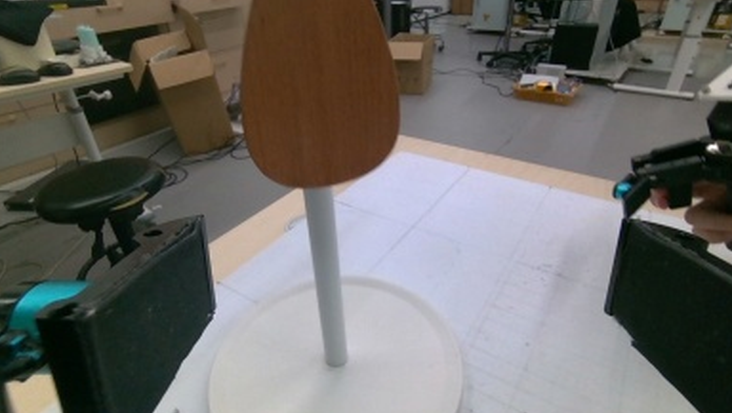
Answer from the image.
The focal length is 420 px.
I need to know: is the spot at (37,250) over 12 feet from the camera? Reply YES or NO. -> NO
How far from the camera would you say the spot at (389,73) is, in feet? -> 0.6
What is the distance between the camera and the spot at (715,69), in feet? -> 10.9
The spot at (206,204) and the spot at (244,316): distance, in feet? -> 5.1
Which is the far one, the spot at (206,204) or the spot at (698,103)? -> spot at (698,103)
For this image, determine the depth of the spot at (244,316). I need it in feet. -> 1.3
